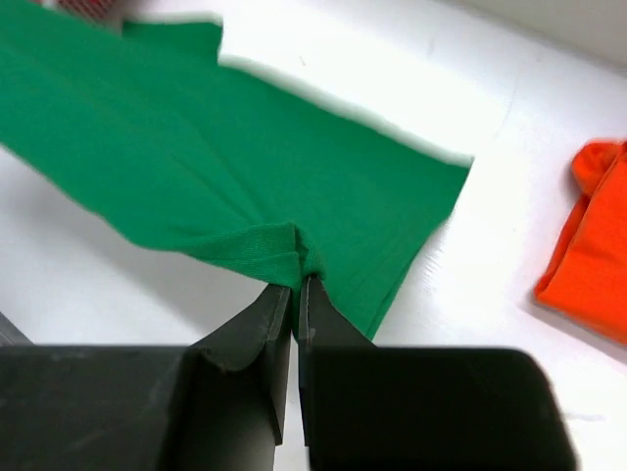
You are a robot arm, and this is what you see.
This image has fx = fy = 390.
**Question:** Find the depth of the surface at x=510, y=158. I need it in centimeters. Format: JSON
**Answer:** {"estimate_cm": 46.0}

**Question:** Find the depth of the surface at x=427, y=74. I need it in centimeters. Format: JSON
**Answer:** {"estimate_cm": 50.1}

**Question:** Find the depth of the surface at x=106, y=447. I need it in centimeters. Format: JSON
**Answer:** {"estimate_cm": 2.9}

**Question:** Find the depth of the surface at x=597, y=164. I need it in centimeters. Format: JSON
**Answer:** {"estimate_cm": 41.8}

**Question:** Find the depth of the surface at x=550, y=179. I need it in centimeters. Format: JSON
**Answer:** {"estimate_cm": 44.9}

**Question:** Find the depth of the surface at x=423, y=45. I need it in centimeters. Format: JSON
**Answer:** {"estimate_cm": 51.1}

